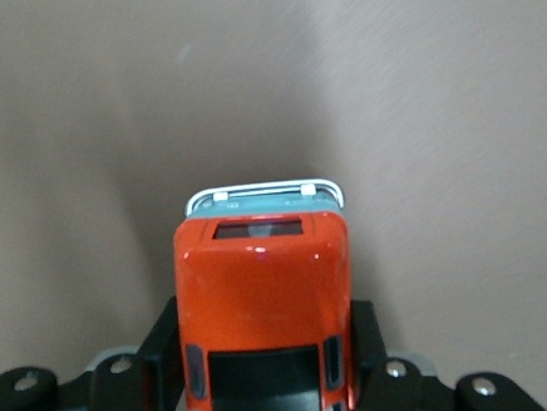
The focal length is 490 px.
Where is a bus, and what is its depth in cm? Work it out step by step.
Location: (262, 264)
Endpoints: (178, 317), (349, 314)
Size in pixels = sqrt((349 - 178)^2 + (317 - 314)^2) = 171 px
Physical size ≈ 4.2 cm
Distance = focal length * physical size / size in pixels = 490 * 4.2 / 171 = 12.0 cm
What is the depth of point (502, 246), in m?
0.177
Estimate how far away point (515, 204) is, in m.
0.175
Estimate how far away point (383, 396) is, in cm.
10.4
